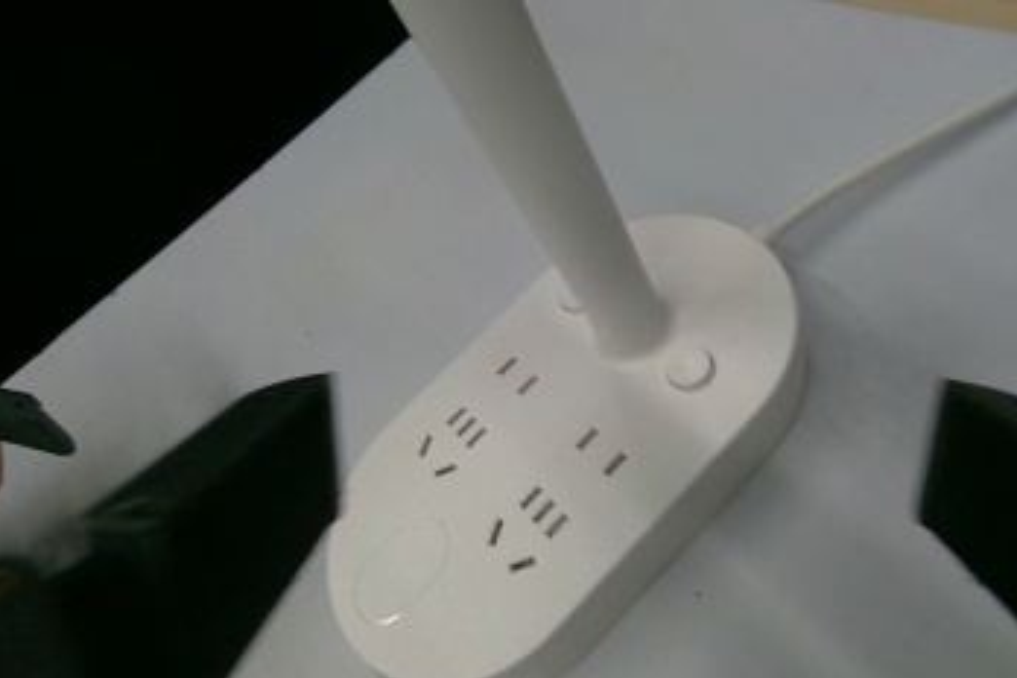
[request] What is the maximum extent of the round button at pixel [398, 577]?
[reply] approx. 35mm
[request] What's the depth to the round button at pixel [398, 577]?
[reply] approx. 193mm
